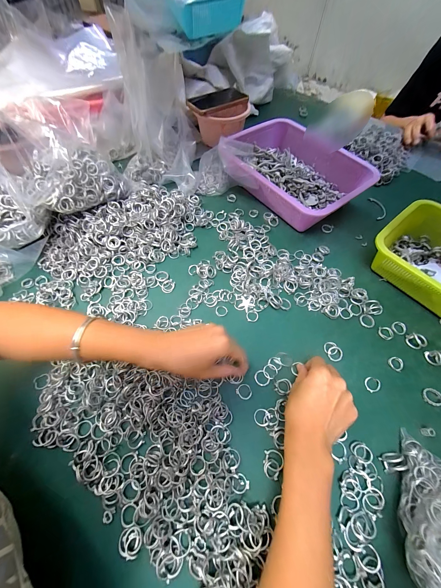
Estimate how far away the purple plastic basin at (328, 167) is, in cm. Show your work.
Endpoints: (218, 145), (379, 178)
Physical span ≈ 37.6 cm
Apparent span = √((379 − 218)² + (178 − 145)²) = 164 px
Focal length ≈ 230 px
Distance = focal length × physical span ÷ apparent span = 230 × 37.6 ÷ 164 = 52.7 cm
